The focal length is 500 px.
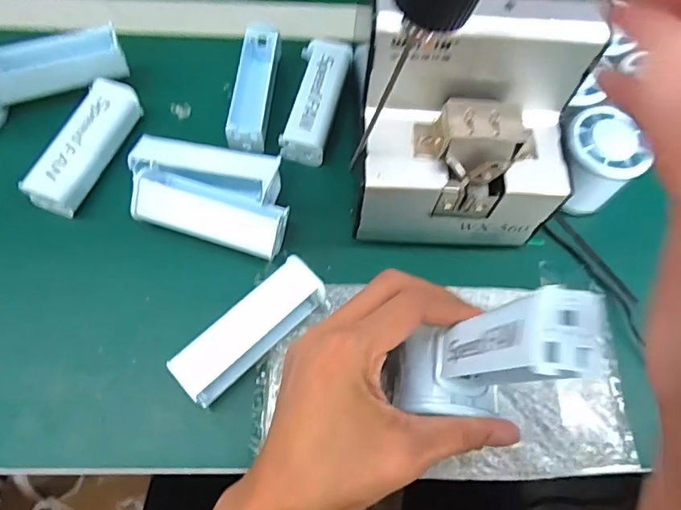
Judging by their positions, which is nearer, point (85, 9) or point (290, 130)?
point (290, 130)

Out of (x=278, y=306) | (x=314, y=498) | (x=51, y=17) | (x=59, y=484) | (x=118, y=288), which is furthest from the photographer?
(x=59, y=484)

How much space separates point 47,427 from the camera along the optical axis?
0.304 meters

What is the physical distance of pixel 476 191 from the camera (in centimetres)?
30.3

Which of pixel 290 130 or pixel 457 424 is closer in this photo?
pixel 457 424

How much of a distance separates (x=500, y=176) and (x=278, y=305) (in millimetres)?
155

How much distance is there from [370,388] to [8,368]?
0.816 ft

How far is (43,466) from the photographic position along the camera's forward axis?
0.965 feet

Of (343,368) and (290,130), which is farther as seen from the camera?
(290,130)

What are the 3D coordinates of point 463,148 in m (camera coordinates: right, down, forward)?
(0.071, -0.061, 0.291)

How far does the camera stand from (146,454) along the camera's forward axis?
0.297 meters

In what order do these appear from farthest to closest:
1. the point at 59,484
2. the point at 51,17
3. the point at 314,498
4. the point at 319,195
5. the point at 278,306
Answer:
the point at 59,484 > the point at 51,17 > the point at 319,195 > the point at 278,306 > the point at 314,498

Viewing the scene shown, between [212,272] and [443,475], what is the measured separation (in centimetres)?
19.8

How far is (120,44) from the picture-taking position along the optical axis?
40.3cm

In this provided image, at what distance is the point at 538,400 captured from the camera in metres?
0.320

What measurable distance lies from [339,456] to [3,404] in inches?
9.06

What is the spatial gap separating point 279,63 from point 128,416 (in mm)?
292

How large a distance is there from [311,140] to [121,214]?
147 mm

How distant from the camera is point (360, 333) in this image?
24.5 centimetres

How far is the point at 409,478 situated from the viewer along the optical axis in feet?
0.793

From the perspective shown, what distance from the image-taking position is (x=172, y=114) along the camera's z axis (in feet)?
1.316

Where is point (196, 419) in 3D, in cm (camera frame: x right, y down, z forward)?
(-8.7, 10.0, 30.6)

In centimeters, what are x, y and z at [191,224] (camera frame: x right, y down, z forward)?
(-10.3, -2.1, 34.8)
